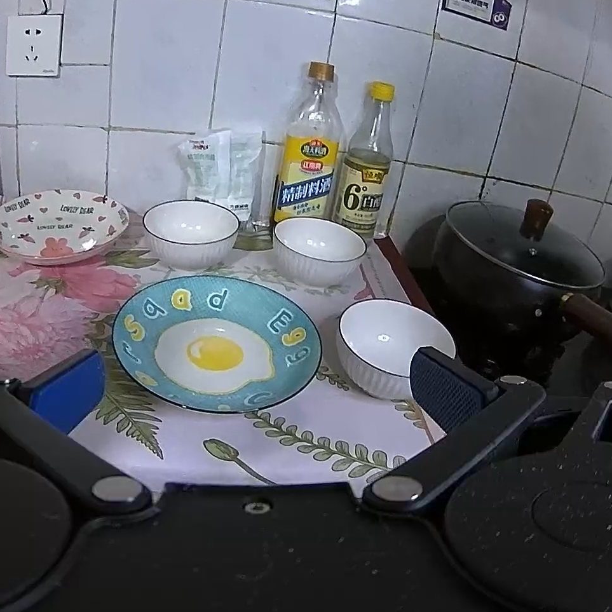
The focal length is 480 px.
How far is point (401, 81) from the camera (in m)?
0.649
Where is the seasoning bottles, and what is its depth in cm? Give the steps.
Pixel: (308, 162)
Endpoints: (283, 141), (339, 150)
Apparent size = sqrt((339 - 283)^2 + (150 - 141)^2) = 57 px
Physical size: about 7.8 cm
Depth = focal length * physical size / apparent size = 480 * 7.8 / 57 = 65.7 cm
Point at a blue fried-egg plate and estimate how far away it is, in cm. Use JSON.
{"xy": [217, 344], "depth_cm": 47.0}
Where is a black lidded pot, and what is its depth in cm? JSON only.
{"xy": [524, 270], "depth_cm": 50.1}
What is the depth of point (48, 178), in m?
0.690
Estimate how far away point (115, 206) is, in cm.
65.6
